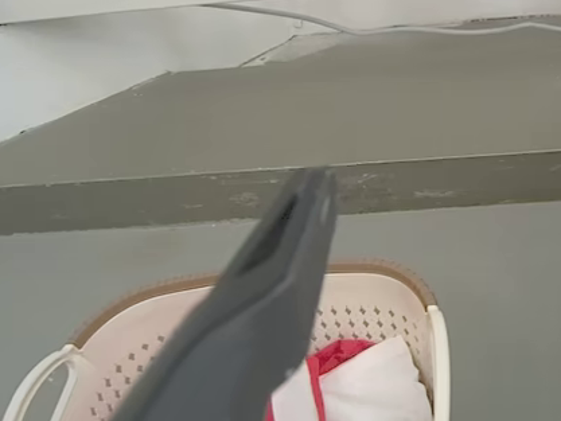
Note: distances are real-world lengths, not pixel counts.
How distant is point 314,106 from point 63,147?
13.04 inches

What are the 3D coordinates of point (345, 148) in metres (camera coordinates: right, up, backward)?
(0.076, 0.072, -0.784)

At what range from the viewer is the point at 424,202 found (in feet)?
2.522

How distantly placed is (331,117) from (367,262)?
0.343 m

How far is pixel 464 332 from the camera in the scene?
2.051 feet

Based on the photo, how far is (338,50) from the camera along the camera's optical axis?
0.982 meters

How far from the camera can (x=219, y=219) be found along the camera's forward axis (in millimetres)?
858

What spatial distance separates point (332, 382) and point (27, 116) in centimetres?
63.2

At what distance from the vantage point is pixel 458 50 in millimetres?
897

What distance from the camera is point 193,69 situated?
1.055m

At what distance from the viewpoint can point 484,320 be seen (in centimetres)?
63.0

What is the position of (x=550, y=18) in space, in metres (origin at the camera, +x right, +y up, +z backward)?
(0.398, 0.285, -0.904)

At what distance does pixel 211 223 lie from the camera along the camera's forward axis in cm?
86.2

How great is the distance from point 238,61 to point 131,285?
0.440 meters

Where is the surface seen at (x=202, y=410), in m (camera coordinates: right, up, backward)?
(-0.007, -0.021, -0.075)

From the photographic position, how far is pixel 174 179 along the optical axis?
2.732ft
